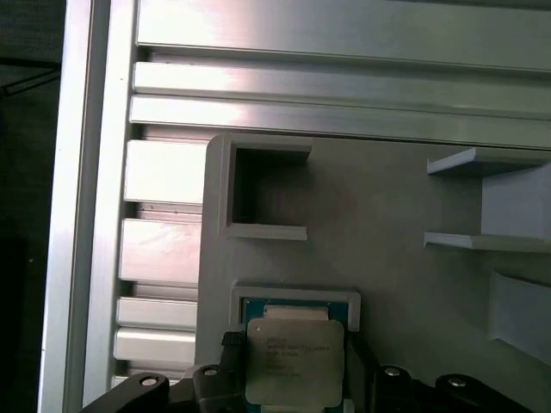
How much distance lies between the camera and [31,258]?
1008 mm

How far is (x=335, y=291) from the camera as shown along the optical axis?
154mm

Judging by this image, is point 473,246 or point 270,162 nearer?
point 473,246

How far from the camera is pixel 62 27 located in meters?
1.03

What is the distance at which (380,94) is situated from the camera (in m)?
0.17

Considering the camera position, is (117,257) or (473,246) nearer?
(473,246)

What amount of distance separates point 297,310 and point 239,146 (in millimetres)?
75

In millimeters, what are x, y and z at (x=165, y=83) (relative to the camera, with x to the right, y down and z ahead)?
(-55, -65, 174)

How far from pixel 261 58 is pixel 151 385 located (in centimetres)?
15.3

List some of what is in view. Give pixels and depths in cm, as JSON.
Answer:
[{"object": "cpu", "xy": [295, 360], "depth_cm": 14.7}]

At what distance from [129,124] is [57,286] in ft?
0.30

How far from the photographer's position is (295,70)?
0.17 meters

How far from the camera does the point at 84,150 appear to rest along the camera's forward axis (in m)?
0.17

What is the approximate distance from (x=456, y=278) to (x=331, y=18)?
14.4 centimetres

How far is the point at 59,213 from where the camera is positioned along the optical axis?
17.2cm

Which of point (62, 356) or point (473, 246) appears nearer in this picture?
point (473, 246)

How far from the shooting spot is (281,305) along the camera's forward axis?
6.00 inches

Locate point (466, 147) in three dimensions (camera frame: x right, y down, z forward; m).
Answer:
(0.095, -0.031, 0.168)
